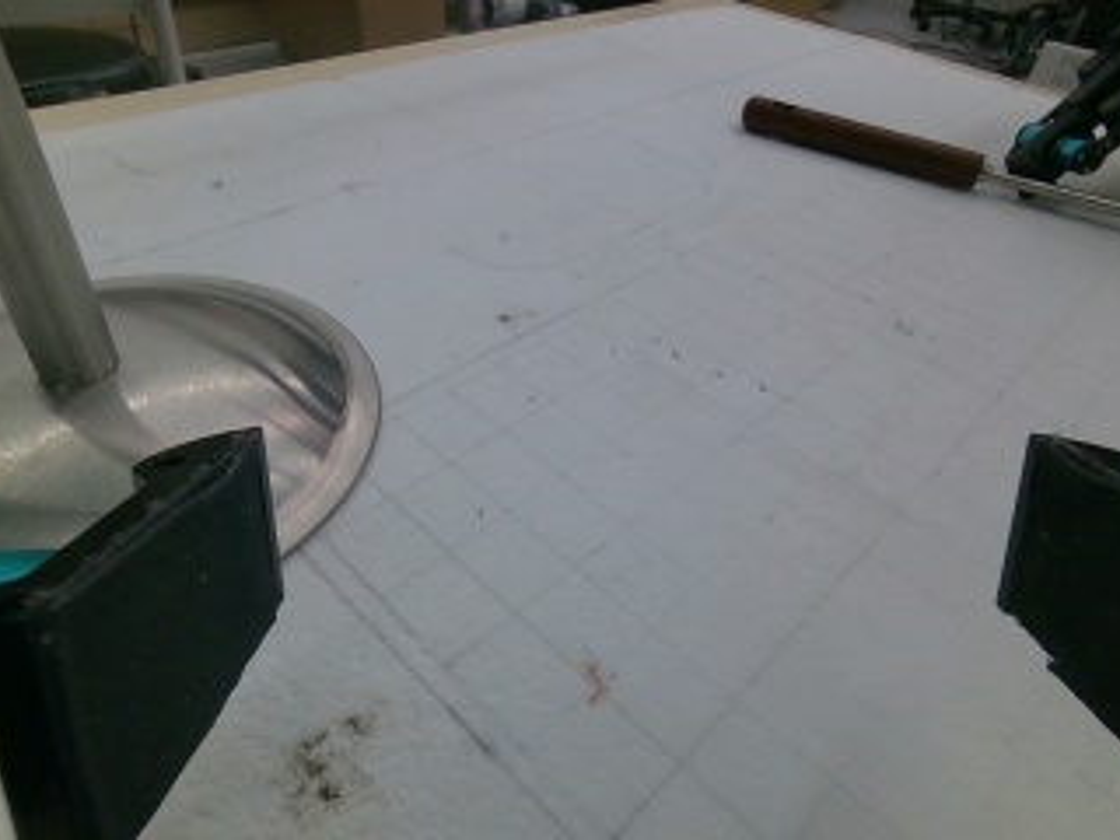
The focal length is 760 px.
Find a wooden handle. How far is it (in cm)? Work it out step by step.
Location: (911, 155)
Edges: (742, 113), (980, 174)
Span in pixels = √((980 - 742)² + (174 - 113)²) = 246 px
Actual span ≈ 13.0 cm
Distance from the camera = focal length × actual span / span in pixels = 760 × 13.0 / 246 = 40.2 cm
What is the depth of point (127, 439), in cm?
19.7
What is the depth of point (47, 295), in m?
0.181
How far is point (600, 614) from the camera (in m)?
0.176
